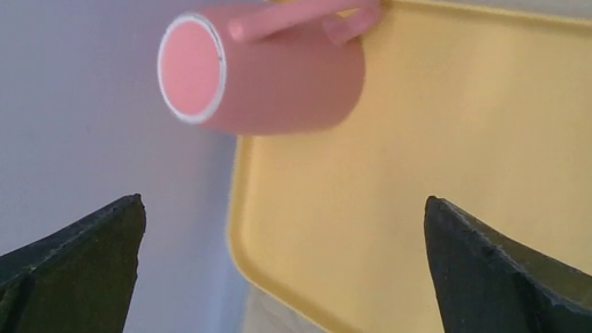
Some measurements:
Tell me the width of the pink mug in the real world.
Approximately 73 mm.
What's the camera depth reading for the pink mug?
Approximately 248 mm.
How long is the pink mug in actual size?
Approximately 121 mm.
